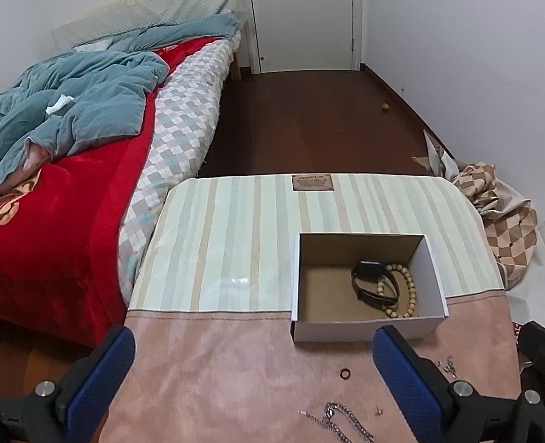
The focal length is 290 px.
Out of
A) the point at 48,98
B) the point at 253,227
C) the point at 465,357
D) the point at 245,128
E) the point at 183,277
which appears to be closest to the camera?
the point at 465,357

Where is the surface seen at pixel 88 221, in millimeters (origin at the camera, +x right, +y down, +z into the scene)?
(-318, -5, 426)

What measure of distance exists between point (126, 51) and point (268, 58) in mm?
1163

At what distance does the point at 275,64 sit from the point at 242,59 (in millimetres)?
282

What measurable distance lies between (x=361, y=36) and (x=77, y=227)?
8.220 ft

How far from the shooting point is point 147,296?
0.391 metres

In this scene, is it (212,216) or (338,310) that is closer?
(338,310)

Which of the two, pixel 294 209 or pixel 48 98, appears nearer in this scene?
pixel 294 209

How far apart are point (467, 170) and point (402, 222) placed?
75.6 cm

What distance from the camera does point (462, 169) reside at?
971 mm

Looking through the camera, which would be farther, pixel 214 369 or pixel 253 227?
pixel 253 227

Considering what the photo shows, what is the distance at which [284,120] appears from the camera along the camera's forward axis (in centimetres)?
163.2

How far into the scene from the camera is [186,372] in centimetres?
31.6

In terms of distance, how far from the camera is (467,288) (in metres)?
0.370

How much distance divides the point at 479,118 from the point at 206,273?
1255mm

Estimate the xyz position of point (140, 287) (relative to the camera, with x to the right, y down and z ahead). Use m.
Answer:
(-0.203, 0.100, 0.403)

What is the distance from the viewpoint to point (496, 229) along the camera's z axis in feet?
2.404

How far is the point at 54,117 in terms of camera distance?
2.037ft

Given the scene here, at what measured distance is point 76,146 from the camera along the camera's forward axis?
61.8 cm

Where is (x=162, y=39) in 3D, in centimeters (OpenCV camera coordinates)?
(-67.3, -118.4, 147.8)

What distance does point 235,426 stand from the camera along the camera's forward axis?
0.269m

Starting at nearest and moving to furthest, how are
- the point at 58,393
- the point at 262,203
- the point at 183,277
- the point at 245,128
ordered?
the point at 58,393, the point at 183,277, the point at 262,203, the point at 245,128

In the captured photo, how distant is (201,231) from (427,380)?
1.443 feet
